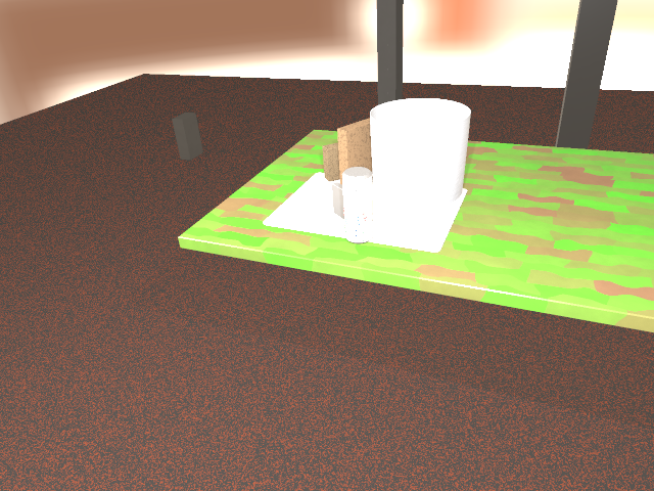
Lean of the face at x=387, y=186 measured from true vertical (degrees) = 2
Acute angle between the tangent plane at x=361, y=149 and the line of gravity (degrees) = 0
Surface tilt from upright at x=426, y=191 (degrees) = 2
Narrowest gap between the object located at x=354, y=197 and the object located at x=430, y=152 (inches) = 4.6
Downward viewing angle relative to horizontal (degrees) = 31
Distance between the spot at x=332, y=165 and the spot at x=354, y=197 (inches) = 12.0
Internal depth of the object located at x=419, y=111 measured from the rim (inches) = 6.7
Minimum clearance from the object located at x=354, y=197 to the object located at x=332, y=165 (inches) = 9.7
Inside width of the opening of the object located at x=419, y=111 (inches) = 7.9
